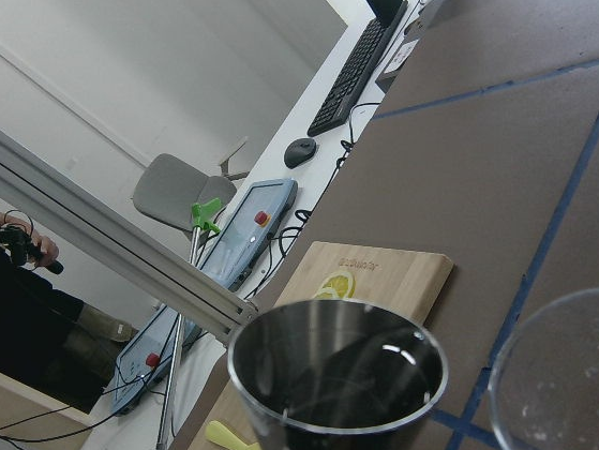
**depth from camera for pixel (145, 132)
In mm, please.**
Approx. 2533 millimeters

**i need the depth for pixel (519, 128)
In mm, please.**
Approx. 542 millimeters

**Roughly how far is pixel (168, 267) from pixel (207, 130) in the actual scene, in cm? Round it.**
Approx. 217 centimeters

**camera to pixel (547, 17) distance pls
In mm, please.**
Approx. 635 millimeters

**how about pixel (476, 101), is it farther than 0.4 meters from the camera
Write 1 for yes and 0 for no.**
1

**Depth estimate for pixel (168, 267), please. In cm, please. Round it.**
Approx. 63 centimeters

